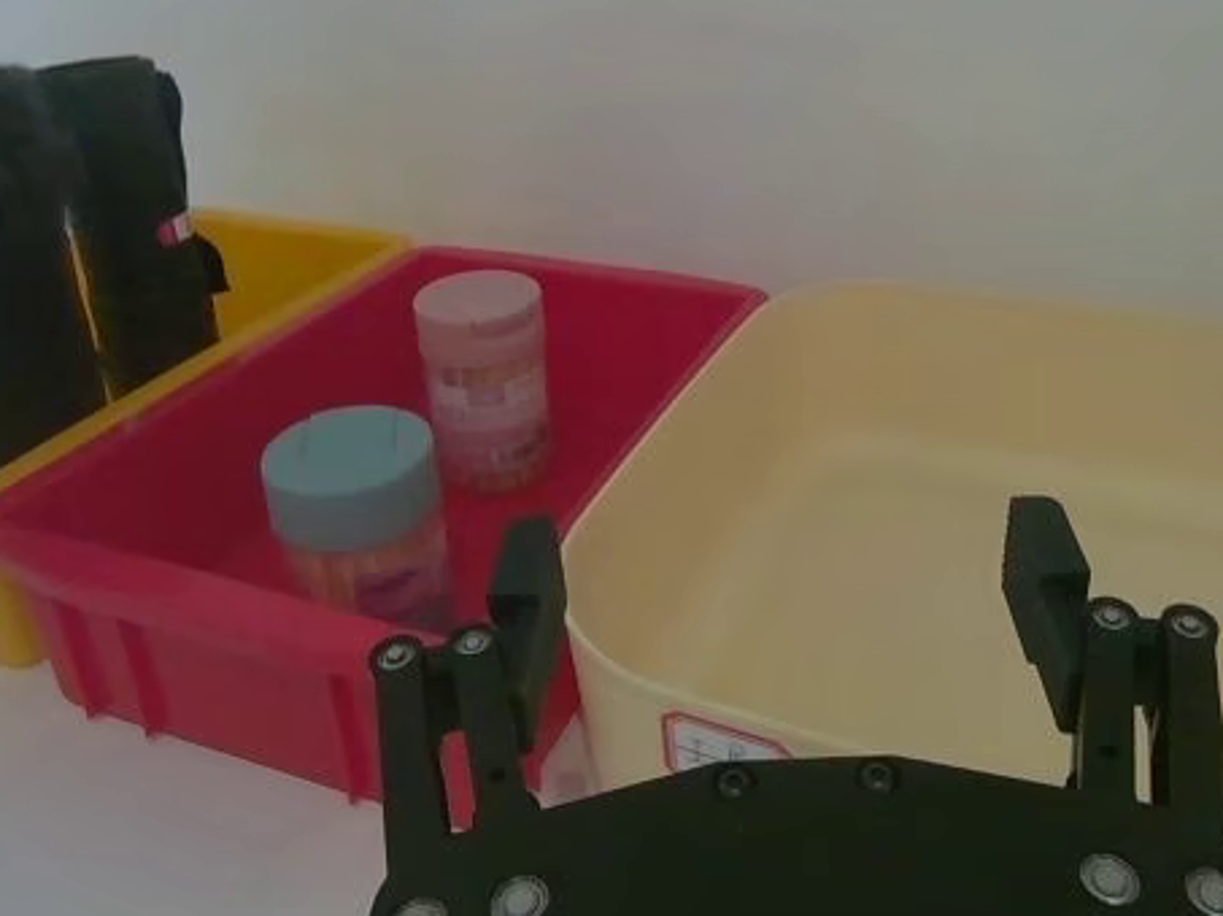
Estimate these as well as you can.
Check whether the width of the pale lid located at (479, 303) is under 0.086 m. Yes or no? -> yes
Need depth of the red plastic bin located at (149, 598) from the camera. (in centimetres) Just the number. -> 27.6
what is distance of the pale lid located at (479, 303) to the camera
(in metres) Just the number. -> 0.409
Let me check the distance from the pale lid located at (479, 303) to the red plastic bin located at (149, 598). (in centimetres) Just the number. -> 16.4
